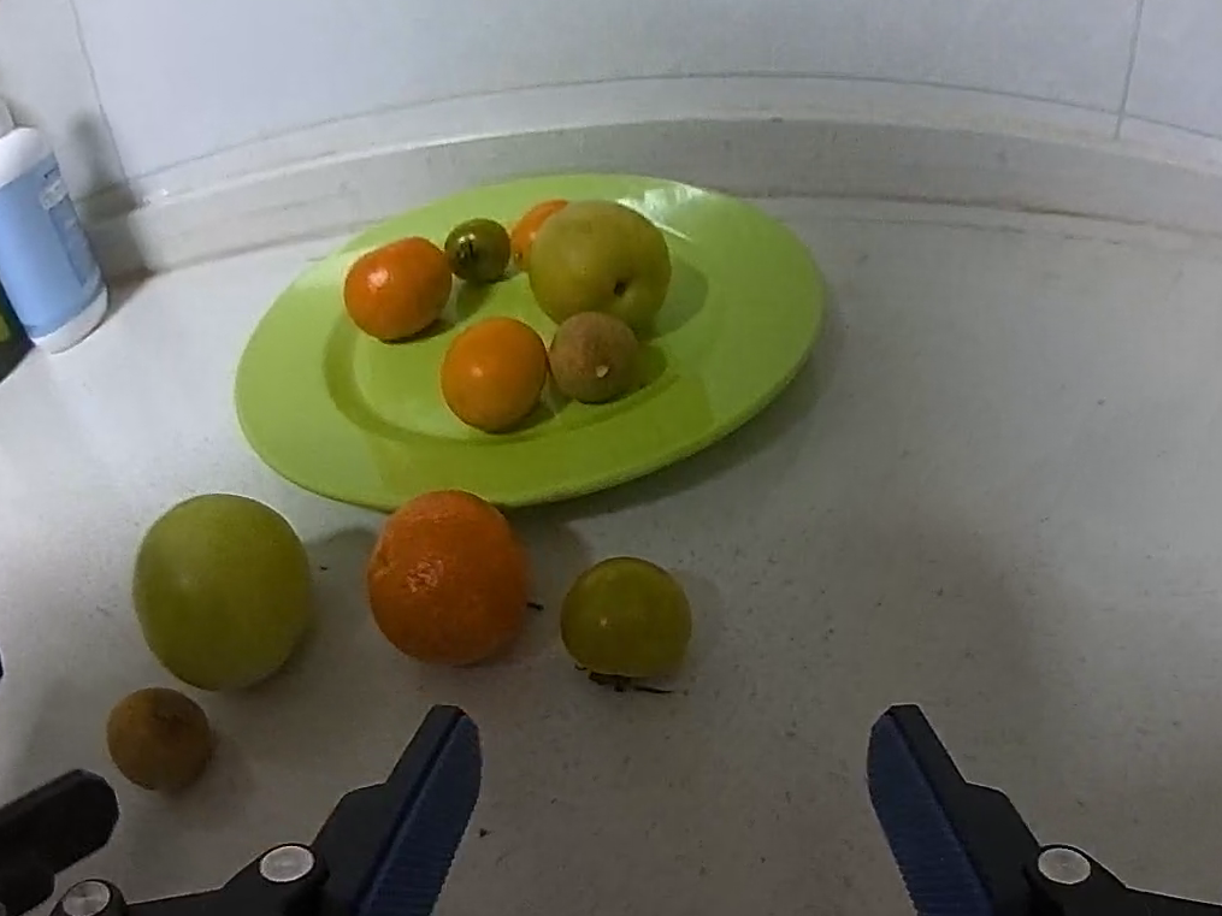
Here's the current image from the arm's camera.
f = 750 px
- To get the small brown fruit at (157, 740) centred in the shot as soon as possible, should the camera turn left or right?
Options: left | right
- left
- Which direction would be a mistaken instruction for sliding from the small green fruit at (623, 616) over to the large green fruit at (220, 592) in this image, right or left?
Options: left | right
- right
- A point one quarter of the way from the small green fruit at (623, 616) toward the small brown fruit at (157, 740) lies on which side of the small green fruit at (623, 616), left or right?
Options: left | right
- left
